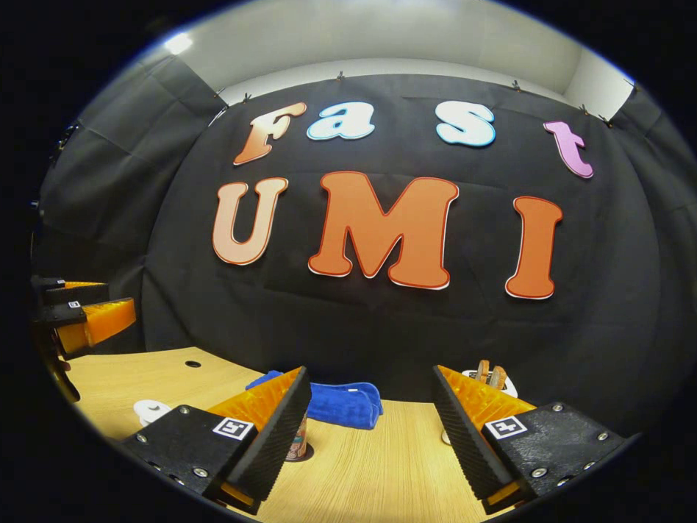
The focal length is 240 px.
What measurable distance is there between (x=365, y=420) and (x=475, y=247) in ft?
1.678

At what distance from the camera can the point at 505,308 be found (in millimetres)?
440

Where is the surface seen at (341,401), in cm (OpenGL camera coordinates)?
(-2.6, -39.7, -49.7)

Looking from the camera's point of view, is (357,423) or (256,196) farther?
(256,196)

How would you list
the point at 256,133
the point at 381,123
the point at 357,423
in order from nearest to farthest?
the point at 357,423 < the point at 381,123 < the point at 256,133

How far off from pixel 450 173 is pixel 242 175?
686 millimetres

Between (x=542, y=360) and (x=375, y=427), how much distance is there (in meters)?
0.451

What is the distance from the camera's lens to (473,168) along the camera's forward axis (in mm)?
512

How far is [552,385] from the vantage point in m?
0.366

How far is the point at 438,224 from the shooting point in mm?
512

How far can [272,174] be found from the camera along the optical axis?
2.303 ft

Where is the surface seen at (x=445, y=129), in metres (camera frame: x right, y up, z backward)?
(0.281, 0.459, -0.566)

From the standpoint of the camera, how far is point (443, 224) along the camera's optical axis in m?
0.508

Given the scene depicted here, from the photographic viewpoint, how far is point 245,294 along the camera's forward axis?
0.649 meters

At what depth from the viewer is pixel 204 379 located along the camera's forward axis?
49.2cm

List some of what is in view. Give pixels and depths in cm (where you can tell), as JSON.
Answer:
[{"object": "teacup lid", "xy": [151, 408]}, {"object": "toaster", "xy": [510, 386], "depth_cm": 30.3}, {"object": "dark round coaster", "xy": [306, 456]}, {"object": "blue cloth", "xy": [337, 403], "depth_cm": 48.8}]

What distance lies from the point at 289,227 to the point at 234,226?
222 mm

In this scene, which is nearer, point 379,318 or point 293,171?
point 379,318
